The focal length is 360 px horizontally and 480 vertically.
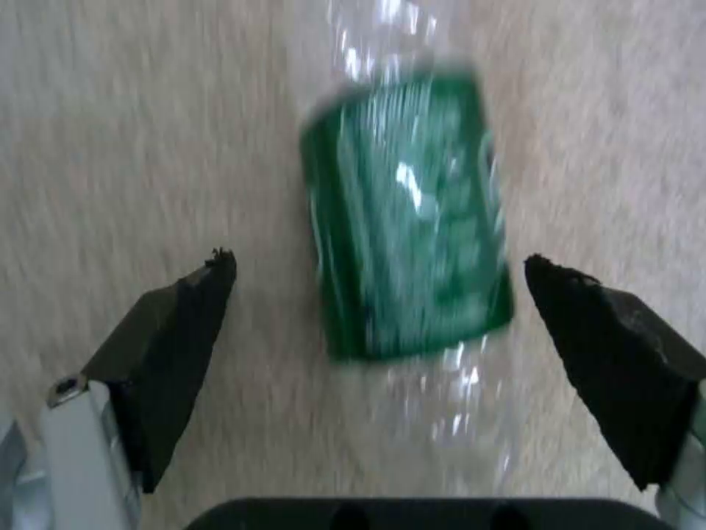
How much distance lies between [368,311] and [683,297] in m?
0.27

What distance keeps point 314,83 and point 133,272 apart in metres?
0.08

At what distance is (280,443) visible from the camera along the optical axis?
125mm

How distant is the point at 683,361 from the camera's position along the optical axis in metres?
0.07

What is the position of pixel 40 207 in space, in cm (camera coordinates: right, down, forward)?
(-9.0, -1.2, 10.2)

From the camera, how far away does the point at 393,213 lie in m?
0.10

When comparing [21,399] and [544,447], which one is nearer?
[21,399]

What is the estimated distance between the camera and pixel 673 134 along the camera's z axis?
0.25m

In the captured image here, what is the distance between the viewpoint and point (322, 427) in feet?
0.43

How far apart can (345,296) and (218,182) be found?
0.169 ft

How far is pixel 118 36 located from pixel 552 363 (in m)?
0.22

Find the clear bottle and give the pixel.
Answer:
[408, 213]

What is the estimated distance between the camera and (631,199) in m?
0.23

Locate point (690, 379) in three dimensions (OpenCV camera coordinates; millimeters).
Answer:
(66, 17, 70)

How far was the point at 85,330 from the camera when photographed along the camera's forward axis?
10.2 centimetres

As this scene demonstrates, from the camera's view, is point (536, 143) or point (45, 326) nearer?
point (45, 326)

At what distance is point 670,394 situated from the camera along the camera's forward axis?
0.238ft

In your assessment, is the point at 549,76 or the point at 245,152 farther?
the point at 549,76
